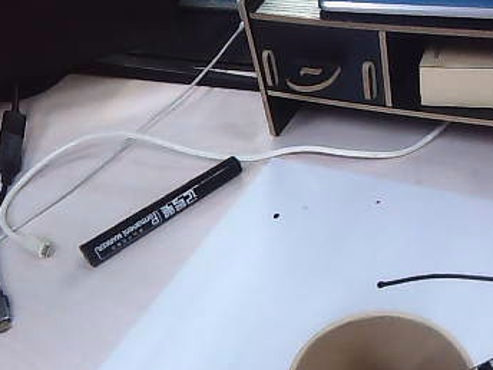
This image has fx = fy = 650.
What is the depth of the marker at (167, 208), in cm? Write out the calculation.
Actual size ≈ 13.7 cm
Opposite edges: (86, 257), (240, 165)
Size in the image = √((240 − 86)² + (257 − 165)²) = 179 px
Depth = focal length × actual size / size in the image = 650 × 13.7 / 179 = 49.7 cm
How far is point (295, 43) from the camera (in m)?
0.474
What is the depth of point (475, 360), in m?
0.366
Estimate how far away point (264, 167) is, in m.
0.525
